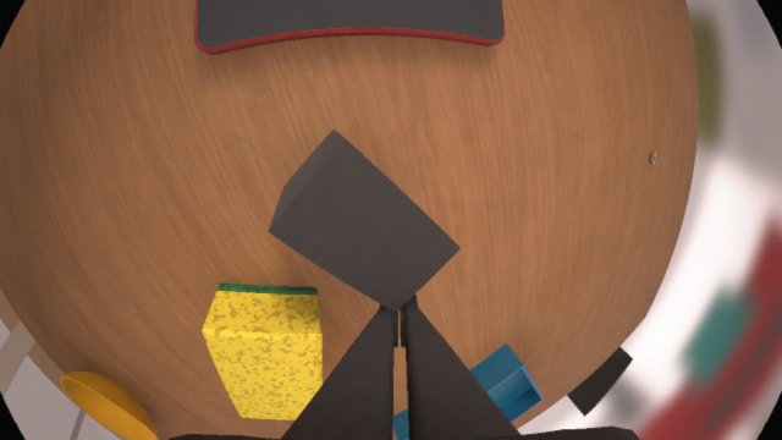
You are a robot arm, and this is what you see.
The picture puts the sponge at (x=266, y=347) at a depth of 10 centimetres.
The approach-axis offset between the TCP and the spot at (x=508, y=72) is 2 centimetres.
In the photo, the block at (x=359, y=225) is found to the left of the gripper.
